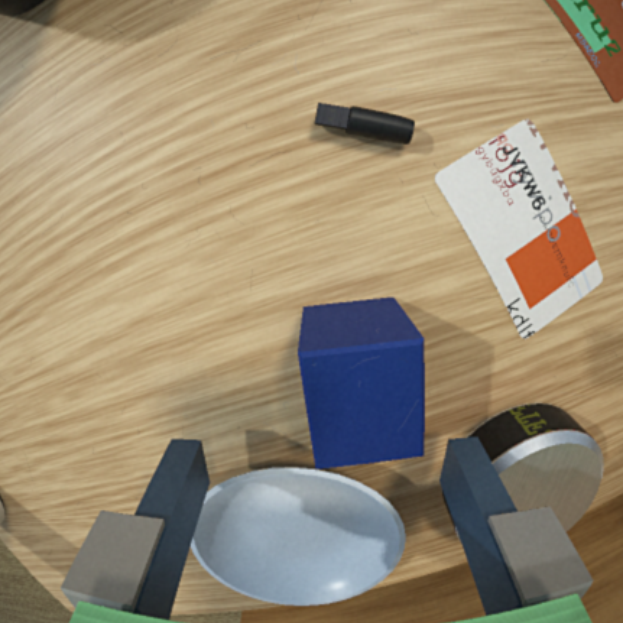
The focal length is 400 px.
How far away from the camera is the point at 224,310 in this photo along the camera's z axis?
16.4cm

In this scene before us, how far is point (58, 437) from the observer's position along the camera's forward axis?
0.609ft

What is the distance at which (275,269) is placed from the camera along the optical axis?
0.159m

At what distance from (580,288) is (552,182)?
0.170ft

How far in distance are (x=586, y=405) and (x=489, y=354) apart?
2.97 inches

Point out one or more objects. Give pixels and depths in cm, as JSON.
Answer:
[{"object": "card", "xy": [522, 226], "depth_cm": 15.1}, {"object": "can", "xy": [542, 460], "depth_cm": 14.4}, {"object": "plug", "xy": [366, 123], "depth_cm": 13.0}, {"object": "bowl", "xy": [298, 535], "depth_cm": 19.6}, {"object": "block", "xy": [362, 382], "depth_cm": 11.5}]

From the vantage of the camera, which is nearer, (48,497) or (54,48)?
(54,48)

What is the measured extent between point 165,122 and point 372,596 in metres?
0.664

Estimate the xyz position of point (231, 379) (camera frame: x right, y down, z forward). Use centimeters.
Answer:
(-3.6, 3.0, 17.3)

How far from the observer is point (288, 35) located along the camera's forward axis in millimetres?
132

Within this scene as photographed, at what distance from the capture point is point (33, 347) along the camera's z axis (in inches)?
6.71

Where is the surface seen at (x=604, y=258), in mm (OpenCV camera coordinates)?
(141, -28, 153)

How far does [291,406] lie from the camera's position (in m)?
0.176

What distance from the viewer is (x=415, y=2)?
0.412 feet

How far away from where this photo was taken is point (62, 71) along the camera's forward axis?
0.437ft

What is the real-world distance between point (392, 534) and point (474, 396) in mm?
83
